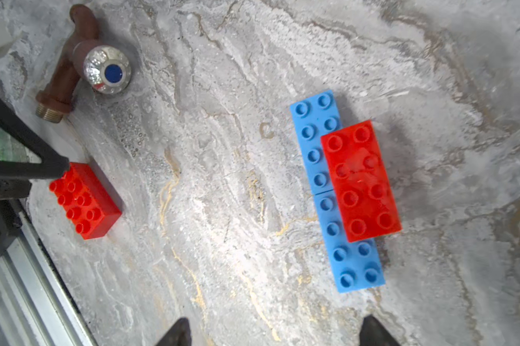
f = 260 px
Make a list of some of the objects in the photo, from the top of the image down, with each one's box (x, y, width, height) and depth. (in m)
brown pipe fitting: [36, 4, 66, 119]; 0.252 m
blue toy brick: [290, 90, 51, 105]; 0.183 m
red toy brick: [320, 120, 81, 123]; 0.157 m
red toy brick: [49, 163, 72, 76]; 0.228 m
blue toy brick: [314, 190, 71, 103]; 0.174 m

